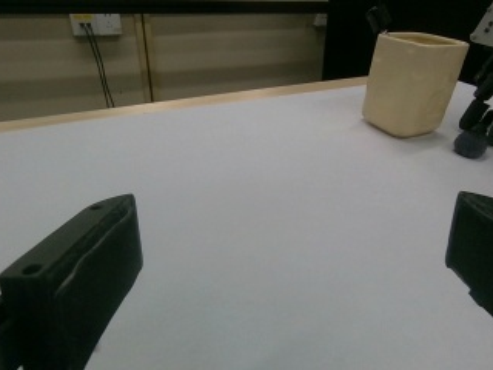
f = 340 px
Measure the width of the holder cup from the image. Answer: about 9.8 cm
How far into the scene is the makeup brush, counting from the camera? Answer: about 37.0 cm
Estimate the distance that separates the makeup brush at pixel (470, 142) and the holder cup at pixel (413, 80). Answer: about 9.4 cm
